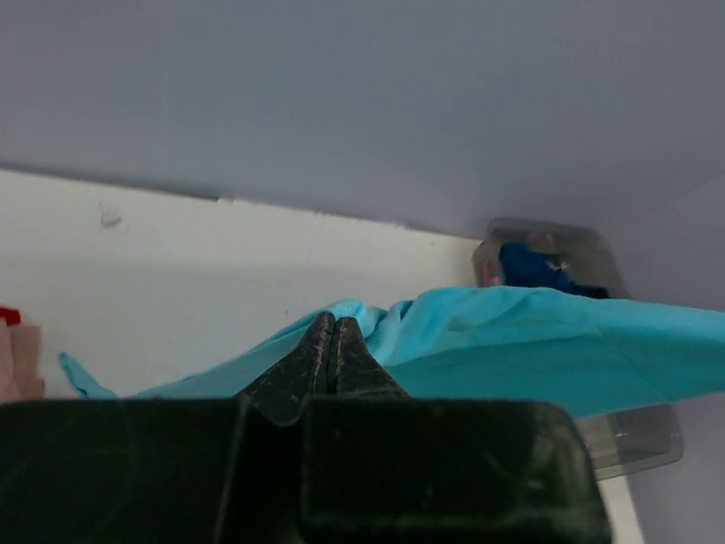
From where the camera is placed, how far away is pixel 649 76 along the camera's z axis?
1.711ft

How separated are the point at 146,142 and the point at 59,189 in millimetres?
142

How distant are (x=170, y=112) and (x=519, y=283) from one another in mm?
584

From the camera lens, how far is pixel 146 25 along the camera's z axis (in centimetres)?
40.8

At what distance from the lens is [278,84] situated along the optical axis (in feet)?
1.596

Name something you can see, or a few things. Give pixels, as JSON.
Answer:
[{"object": "turquoise t-shirt", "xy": [544, 340]}]

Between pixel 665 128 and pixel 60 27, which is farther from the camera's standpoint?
pixel 665 128

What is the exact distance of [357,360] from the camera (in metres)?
0.101

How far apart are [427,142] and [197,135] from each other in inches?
11.65

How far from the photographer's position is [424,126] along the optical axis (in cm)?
56.7

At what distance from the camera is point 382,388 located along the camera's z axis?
0.280ft

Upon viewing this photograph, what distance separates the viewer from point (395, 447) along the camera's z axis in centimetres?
3.2

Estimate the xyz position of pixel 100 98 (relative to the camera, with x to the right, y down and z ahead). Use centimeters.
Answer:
(-27.6, -19.4, 47.9)

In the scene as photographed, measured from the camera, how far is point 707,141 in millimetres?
641

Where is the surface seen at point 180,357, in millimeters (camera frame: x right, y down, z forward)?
(-218, 102, 557)

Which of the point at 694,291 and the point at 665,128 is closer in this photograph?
the point at 665,128

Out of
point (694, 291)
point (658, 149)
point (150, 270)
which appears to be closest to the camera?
point (150, 270)

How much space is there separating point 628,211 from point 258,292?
0.686 m
